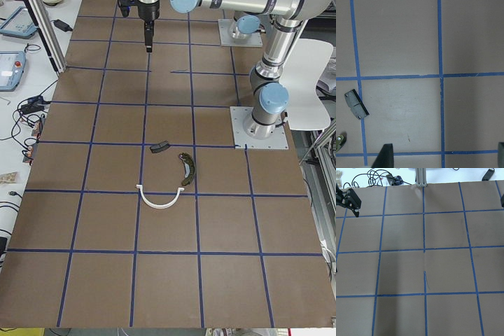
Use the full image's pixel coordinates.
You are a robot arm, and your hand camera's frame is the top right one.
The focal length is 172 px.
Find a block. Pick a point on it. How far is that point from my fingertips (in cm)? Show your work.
Where the fingertips would meet: pixel (444, 146), depth ≈ 16.0 cm
Block: pixel (356, 109), depth ≈ 50.6 cm
Forward = object depth - fingertip depth = 50.6 - 16.0 = 34.6 cm
Right of the fingertips ≈ -23.2 cm
Down from the fingertips ≈ 1.6 cm
Total distance = √(forward² + right² + down²) = √(34.6² + (-23.2)² + 1.6²) = 41.7 cm
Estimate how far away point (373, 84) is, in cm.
50.4
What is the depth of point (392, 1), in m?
0.47
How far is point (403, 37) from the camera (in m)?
0.48
